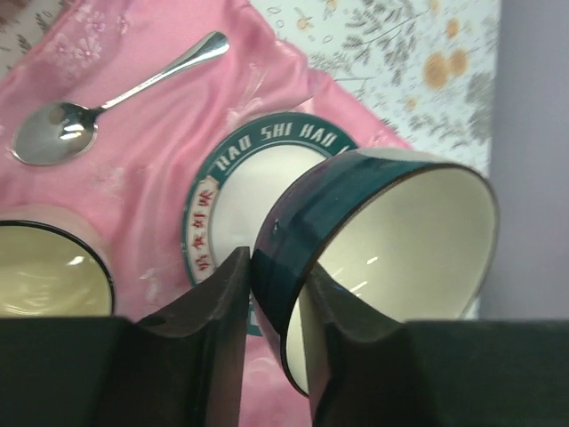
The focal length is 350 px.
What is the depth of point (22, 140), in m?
0.212
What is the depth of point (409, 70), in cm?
37.4
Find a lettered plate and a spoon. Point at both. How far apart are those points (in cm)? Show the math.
Lettered plate: pixel (242, 178), depth ≈ 29.5 cm
Spoon: pixel (60, 131), depth ≈ 22.0 cm
Gap in the image plane ≈ 11.1 cm
Depth gap = 29.5 − 22.0 = 7.5 cm
Distance = √(gap in the image plane² + depth gap²) = √(11.1² + 7.5²) = 13.4 cm
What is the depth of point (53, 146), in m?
0.221
